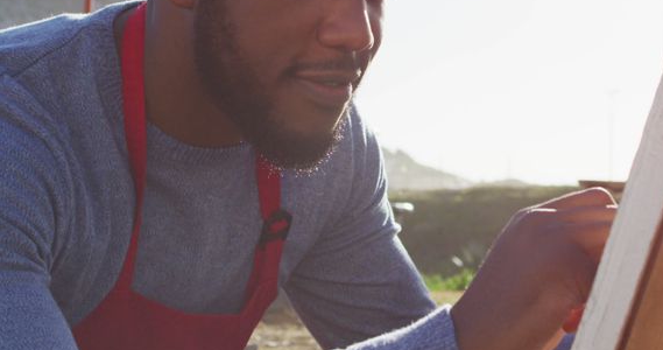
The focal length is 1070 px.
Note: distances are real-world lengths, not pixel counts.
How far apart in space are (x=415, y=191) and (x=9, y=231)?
44.5ft

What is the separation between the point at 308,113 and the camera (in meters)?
1.55

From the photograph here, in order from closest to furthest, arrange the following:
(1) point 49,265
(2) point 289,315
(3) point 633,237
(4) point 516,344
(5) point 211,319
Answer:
(3) point 633,237 → (4) point 516,344 → (1) point 49,265 → (5) point 211,319 → (2) point 289,315

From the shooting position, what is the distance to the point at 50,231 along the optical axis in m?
1.41

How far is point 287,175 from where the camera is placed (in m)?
1.84

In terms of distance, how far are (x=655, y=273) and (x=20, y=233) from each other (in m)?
0.78

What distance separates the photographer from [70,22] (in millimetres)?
1711

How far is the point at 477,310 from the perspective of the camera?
3.38 ft

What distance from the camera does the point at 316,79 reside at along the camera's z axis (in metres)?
1.54

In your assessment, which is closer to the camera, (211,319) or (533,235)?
(533,235)

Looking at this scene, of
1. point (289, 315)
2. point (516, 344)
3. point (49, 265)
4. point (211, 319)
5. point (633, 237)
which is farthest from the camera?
point (289, 315)

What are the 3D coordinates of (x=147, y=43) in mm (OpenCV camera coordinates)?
(-289, -207, 1727)

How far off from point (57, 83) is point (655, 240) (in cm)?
98

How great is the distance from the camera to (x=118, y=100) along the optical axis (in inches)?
63.6

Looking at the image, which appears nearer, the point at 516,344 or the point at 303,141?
the point at 516,344

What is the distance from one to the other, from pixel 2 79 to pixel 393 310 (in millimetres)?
811

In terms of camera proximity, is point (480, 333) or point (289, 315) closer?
point (480, 333)

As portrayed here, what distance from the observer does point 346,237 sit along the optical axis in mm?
1975

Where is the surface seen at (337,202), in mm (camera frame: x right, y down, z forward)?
(11, 49, 1937)

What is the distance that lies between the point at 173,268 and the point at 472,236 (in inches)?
394

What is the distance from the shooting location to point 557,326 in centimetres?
102

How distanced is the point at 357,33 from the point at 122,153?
0.39 meters

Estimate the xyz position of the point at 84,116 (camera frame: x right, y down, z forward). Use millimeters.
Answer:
(-346, -83, 1553)
